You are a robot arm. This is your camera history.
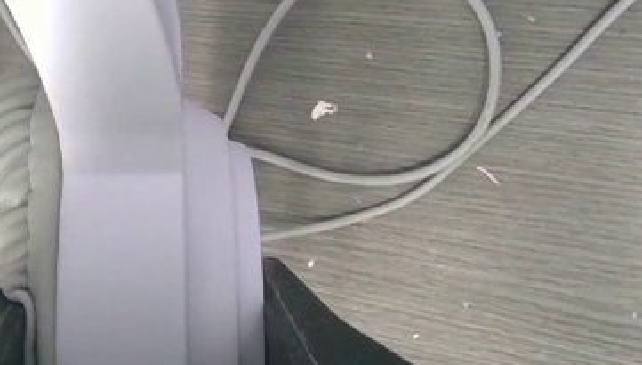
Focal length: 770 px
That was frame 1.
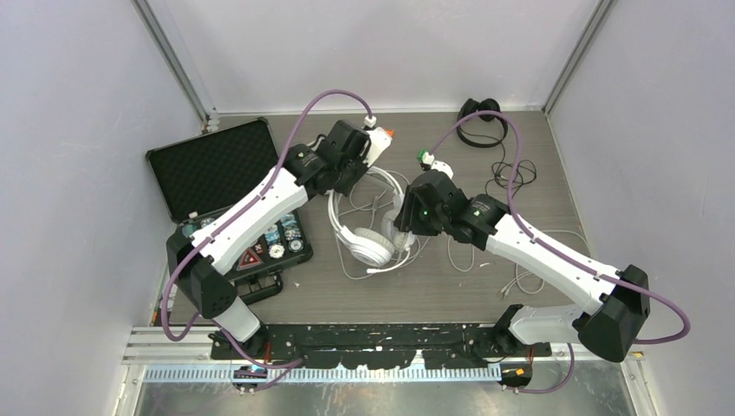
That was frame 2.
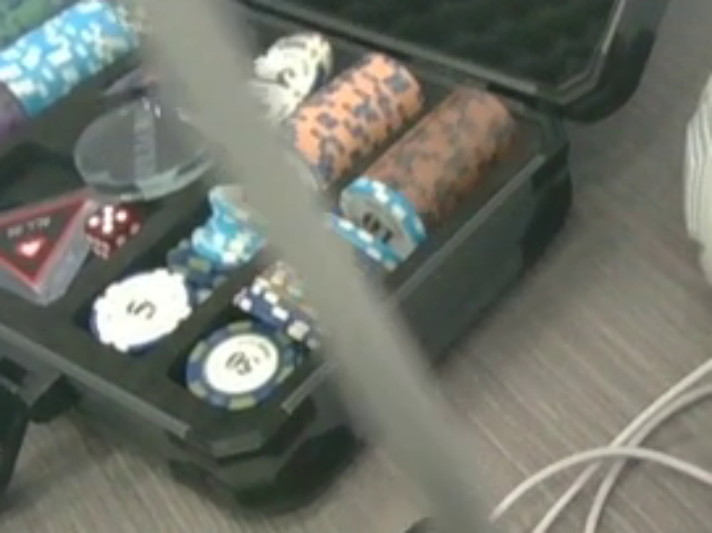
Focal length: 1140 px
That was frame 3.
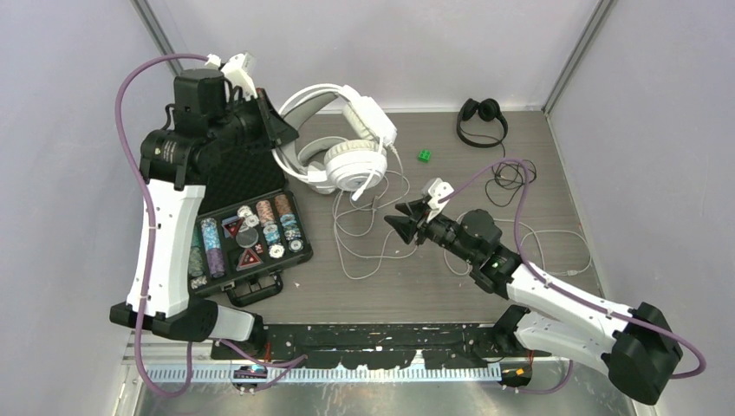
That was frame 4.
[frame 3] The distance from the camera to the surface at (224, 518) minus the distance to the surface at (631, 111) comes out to -12.7cm.
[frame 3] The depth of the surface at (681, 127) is 55.2cm.
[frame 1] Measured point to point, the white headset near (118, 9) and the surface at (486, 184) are 22.2cm apart.
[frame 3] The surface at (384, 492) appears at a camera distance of 43.4cm.
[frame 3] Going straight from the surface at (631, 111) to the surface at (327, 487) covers 25.4cm.
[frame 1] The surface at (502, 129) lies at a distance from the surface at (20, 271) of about 21.8cm.
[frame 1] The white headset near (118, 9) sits 9.7cm from the camera.
